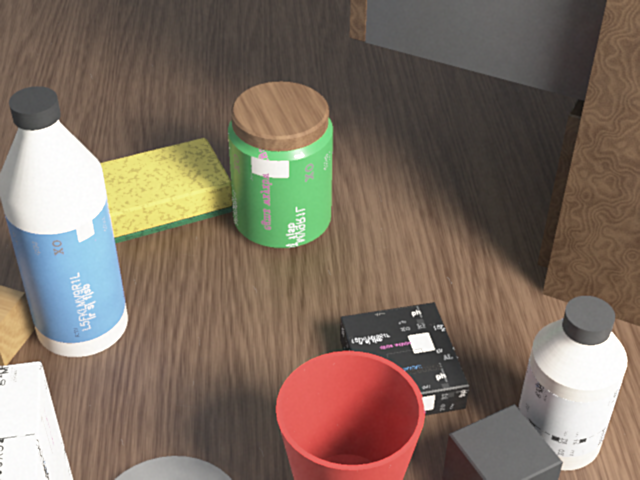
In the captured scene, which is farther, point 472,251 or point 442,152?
point 442,152

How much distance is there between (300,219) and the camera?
825 mm

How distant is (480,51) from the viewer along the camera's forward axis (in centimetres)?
72.2

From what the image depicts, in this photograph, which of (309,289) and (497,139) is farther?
(497,139)

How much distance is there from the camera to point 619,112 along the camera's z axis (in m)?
0.681

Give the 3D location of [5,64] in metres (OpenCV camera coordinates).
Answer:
(-0.320, -0.178, 1.047)

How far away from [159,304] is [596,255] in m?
0.335

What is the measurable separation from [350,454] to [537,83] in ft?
0.940

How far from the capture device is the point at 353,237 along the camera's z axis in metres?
0.860

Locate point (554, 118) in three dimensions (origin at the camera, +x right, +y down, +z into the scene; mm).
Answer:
(224, -116, 986)

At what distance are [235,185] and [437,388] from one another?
23.8 centimetres

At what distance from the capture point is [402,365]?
2.373ft

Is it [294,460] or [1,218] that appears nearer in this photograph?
[294,460]

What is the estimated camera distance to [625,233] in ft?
2.428

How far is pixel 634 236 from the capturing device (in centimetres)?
73.8

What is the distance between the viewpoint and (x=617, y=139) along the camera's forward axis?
0.695 metres

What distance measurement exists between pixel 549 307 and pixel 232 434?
269 mm
